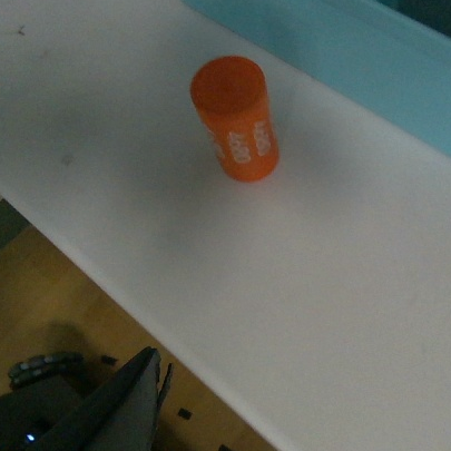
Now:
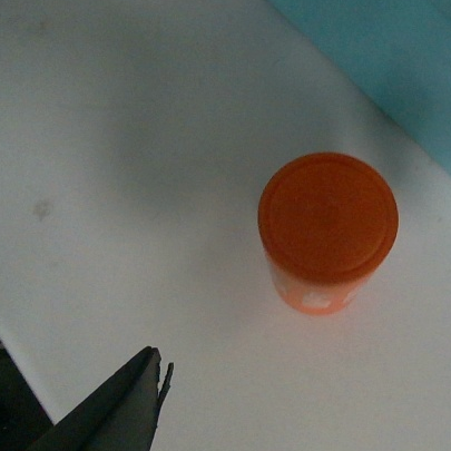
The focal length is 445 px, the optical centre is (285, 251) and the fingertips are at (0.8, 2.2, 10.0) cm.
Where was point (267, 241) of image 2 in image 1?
[197, 102]
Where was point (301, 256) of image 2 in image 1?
[217, 104]
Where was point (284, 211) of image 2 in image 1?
[203, 86]
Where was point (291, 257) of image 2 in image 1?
[212, 106]
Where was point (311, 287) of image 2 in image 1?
[227, 123]
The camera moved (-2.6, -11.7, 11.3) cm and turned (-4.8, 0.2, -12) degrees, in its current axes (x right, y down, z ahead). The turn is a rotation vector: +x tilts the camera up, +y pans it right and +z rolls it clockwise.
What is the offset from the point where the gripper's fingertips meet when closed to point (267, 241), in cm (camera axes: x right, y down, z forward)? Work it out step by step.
Same point in image 1: (197, 102)
Lens distortion: small
With the camera's turn undone = (197, 102) rotated by (4.8, -0.2, 12) degrees = (230, 43)
Parallax in y = 43 − 241 = -198 px
Pixels from centre = 43 − 251 = -208 px
Depth = (focal length × move down − pixels from centre × move ahead) / parallax = (445 × (-11.7) − (-208) × 11.3) / (-198) = (-5206.5 − (-2350.4)) / (-198) = -2856.1 / (-198) = 14.4 cm
Right of the camera = (x − centre x) × depth / focal length = (267 − 285) × 14.4 / 445 = -0.6 cm
Down from the camera = (y − centre y) × depth / focal length = (241 − 251) × 14.4 / 445 = -0.3 cm
Offset = (right, down, depth) − fingertips = (-0.6, -0.3, 14.4) − (0.8, 2.2, 10.0) = (-1.4, -2.5, 4.4) cm
Is that point where the fingertips would close? no
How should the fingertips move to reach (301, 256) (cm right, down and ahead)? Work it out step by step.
Same point in image 1: (217, 104)
Lens distortion: small
With the camera's turn undone = (217, 104) rotated by (4.8, -0.2, 12) degrees = (250, 50)
Parallax in y = 50 − 256 = -206 px
Pixels from centre = 50 − 251 = -201 px
Depth = (focal length × move down − pixels from centre × move ahead) / parallax = (445 × (-11.7) − (-201) × 11.3) / (-206) = (-5206.5 − (-2271.3)) / (-206) = -2935.2 / (-206) = 14.2 cm
Right of the camera = (x − centre x) × depth / focal length = (301 − 285) × 14.2 / 445 = 0.5 cm
Down from the camera = (y − centre y) × depth / focal length = (256 − 251) × 14.2 / 445 = 0.2 cm
Offset = (right, down, depth) − fingertips = (0.5, 0.2, 14.2) − (0.8, 2.2, 10.0) = (-0.3, -2.0, 4.2) cm
Is that point where the fingertips would close? no
